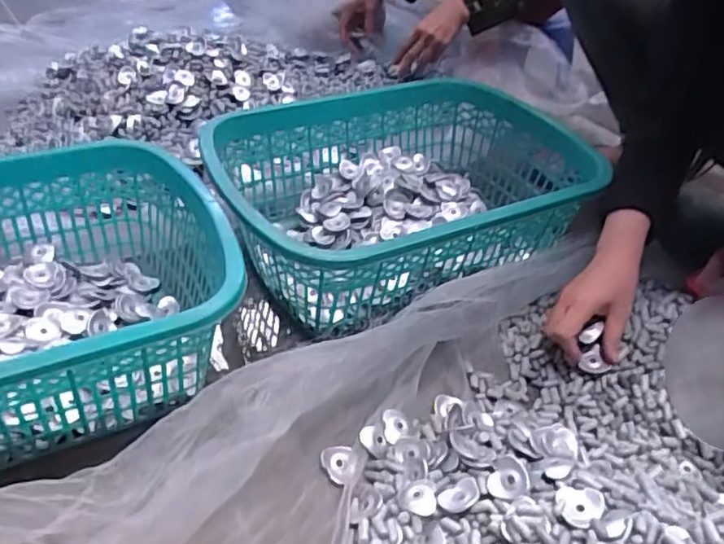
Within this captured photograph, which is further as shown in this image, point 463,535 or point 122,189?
point 122,189

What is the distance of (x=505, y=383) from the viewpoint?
2.245 feet

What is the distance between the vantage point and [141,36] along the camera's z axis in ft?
3.702

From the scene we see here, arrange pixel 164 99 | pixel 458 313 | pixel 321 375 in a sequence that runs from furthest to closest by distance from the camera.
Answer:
pixel 164 99, pixel 458 313, pixel 321 375

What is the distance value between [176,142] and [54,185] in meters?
0.278

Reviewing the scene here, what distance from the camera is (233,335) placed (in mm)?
734

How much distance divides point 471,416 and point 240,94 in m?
0.665

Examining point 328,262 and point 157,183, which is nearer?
point 328,262

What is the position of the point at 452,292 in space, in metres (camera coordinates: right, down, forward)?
(0.096, 0.022, 0.672)

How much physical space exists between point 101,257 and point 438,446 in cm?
47.0

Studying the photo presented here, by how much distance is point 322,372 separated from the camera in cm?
58.6

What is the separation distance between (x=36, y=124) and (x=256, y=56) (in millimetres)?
390

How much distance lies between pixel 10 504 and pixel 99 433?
13.3 cm

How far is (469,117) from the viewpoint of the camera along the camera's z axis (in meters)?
0.946

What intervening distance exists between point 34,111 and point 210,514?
0.894 metres

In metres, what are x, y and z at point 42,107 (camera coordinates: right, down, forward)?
(-0.558, -0.286, 1.109)

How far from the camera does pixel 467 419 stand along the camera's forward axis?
62.8 cm

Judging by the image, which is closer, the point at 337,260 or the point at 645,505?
the point at 645,505

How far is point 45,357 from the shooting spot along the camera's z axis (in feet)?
1.539

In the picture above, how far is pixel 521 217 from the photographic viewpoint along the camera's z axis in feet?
2.234

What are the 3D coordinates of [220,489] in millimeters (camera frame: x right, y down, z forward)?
(-117, 179, 525)

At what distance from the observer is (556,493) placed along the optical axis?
0.517 m

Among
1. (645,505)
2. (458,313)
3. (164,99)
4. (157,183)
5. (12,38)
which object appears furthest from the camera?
(12,38)
